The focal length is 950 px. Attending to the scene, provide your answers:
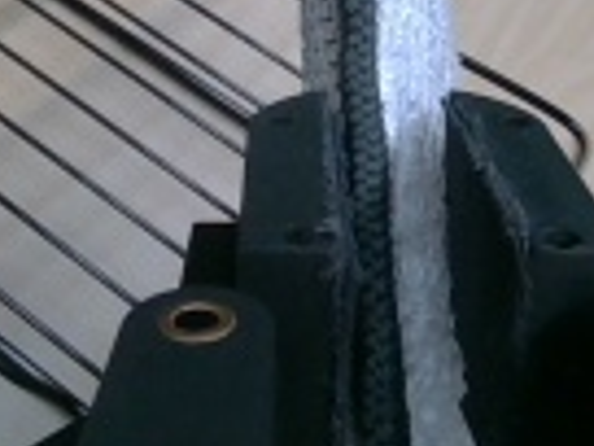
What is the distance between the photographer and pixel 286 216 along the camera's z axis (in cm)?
8.3

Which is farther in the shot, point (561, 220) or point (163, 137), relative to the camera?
point (163, 137)

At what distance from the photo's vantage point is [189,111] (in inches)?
11.81

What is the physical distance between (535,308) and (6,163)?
0.225 meters

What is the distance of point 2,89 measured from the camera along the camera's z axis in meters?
0.290

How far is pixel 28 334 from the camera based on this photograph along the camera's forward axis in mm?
249

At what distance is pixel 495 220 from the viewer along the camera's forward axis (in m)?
0.085

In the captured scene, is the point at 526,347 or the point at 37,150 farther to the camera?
the point at 37,150

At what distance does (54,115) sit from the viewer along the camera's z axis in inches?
11.37

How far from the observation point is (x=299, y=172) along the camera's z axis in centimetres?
9.0

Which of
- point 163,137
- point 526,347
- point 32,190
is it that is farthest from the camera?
point 163,137

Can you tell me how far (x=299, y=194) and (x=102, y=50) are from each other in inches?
9.30

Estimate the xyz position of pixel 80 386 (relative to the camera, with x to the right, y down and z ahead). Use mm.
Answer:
(-54, 41, 245)

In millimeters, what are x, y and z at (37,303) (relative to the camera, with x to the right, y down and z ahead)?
(-68, 21, 255)

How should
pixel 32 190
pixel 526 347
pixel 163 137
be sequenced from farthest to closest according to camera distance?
pixel 163 137
pixel 32 190
pixel 526 347

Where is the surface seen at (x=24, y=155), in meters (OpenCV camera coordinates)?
(-0.080, -0.020, 0.279)

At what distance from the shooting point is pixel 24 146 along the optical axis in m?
0.281

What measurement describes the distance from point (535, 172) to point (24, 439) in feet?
0.588

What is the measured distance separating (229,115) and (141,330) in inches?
9.26

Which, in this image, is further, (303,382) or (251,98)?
(251,98)

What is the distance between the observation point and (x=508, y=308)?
0.081 metres
